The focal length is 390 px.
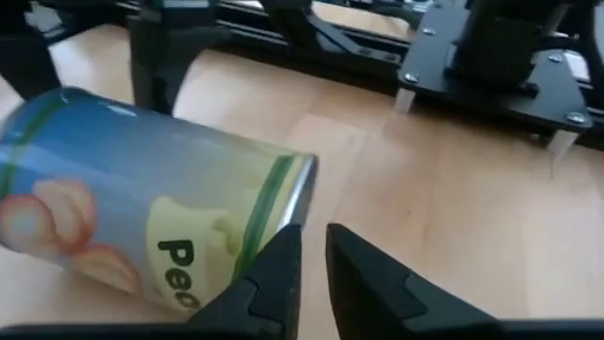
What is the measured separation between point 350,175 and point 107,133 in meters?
0.139

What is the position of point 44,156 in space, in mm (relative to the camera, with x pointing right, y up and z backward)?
(-79, 4, -113)

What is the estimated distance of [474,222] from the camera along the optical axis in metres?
0.206

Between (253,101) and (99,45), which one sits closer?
(253,101)

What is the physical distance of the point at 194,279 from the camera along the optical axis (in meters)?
0.112

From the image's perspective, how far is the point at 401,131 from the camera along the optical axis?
0.268 m

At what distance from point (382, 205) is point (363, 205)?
1.1 centimetres

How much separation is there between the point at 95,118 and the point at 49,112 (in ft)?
0.049

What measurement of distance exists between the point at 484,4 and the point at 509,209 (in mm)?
137

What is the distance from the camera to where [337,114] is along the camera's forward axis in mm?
276

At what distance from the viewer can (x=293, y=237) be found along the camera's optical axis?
9.2 cm

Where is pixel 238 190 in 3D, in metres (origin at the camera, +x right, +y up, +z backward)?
(-0.019, -0.006, -0.112)

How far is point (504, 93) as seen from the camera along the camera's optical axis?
0.273m

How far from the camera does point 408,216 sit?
0.669 feet

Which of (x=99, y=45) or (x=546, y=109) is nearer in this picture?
(x=546, y=109)

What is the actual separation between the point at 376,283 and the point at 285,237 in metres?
0.028

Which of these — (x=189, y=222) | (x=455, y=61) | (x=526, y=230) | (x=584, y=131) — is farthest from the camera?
(x=455, y=61)

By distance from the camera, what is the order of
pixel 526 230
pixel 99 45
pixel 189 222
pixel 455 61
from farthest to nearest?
pixel 99 45, pixel 455 61, pixel 526 230, pixel 189 222

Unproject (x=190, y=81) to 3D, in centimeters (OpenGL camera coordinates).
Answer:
(-8.5, 6.7, -28.9)

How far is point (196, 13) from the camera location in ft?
0.482

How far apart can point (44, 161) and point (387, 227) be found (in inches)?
5.94

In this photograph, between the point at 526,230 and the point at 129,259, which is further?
the point at 526,230

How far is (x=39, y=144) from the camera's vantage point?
0.376 feet
